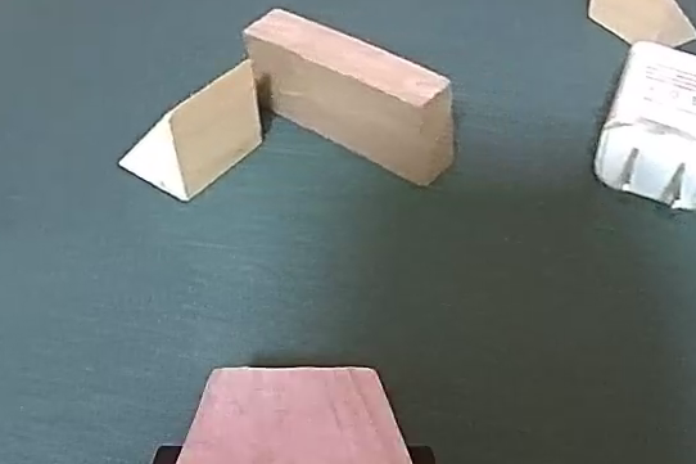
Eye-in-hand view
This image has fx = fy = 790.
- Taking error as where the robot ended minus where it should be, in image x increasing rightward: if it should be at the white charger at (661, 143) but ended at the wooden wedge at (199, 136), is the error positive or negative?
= negative
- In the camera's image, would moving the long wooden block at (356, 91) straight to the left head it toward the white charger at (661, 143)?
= no
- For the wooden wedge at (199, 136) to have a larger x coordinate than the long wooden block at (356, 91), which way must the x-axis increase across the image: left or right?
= left
